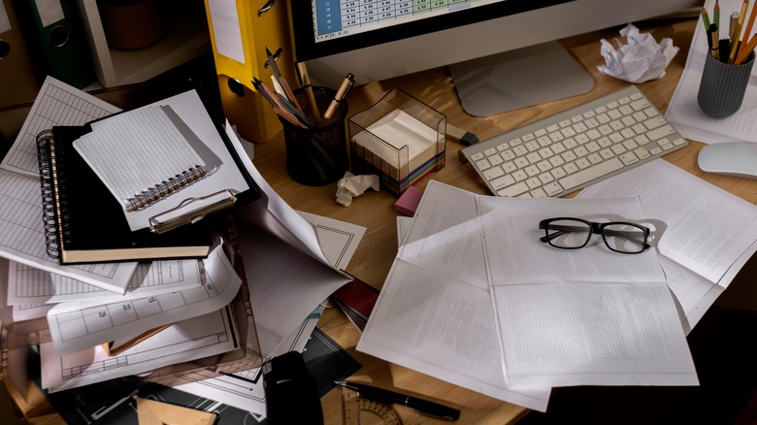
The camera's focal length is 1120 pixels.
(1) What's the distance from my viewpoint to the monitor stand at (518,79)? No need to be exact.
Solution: 1.5 m
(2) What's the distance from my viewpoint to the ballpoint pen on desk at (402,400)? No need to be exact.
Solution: 1.2 m
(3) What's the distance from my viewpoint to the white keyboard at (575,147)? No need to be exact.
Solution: 1.4 m
